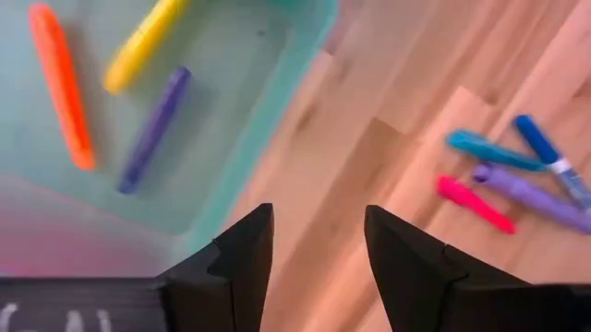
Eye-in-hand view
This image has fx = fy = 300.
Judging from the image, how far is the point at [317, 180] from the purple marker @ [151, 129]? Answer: About 110 millimetres apart.
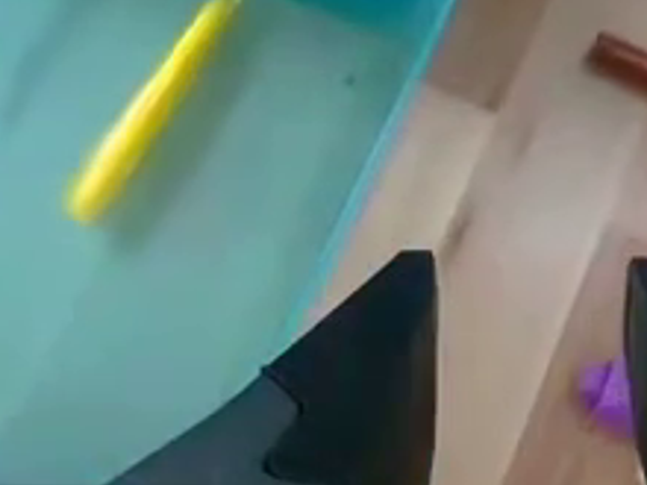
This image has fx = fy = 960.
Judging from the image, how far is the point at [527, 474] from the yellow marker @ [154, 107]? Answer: About 154 millimetres apart.
